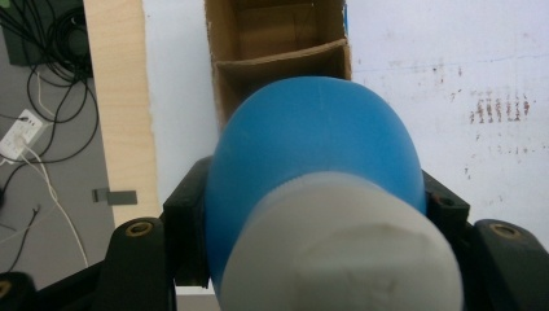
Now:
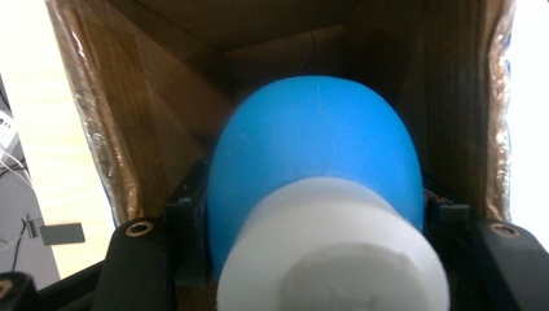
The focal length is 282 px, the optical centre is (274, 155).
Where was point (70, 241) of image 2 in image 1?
[126, 203]
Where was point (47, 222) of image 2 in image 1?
[112, 188]
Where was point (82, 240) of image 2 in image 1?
[135, 203]
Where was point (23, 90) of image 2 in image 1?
[109, 98]
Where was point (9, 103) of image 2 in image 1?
[98, 106]
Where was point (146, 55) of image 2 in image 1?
[227, 92]
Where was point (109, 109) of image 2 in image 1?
[223, 113]
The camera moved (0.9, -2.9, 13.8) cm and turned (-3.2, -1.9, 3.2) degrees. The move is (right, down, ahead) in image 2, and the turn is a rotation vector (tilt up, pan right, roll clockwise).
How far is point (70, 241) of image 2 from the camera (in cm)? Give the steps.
Same point in image 1: (126, 203)
Lens distortion: small
Without the rotation = (126, 203) rotated by (3.2, 1.9, -3.2) degrees = (141, 194)
Disparity in x = 141 − 70 = 71 px
Pixels from centre = 141 − 274 = -133 px
Depth = (focal length × move right − pixels from centre × move ahead) ÷ disparity = (282 × 0.9 − (-133) × 13.8) ÷ 71 = (253.8 − (-1835.4)) ÷ 71 = 2089.2 ÷ 71 = 29.4 cm
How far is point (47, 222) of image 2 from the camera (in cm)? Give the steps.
Same point in image 1: (112, 188)
Lens distortion: small
Without the rotation = (112, 188) rotated by (3.2, 1.9, -3.2) degrees = (127, 180)
Disparity in x = 127 − 47 = 80 px
Pixels from centre = 127 − 274 = -147 px
Depth = (focal length × move right − pixels from centre × move ahead) ÷ disparity = (282 × 0.9 − (-147) × 13.8) ÷ 80 = (253.8 − (-2028.6)) ÷ 80 = 2282.4 ÷ 80 = 28.5 cm
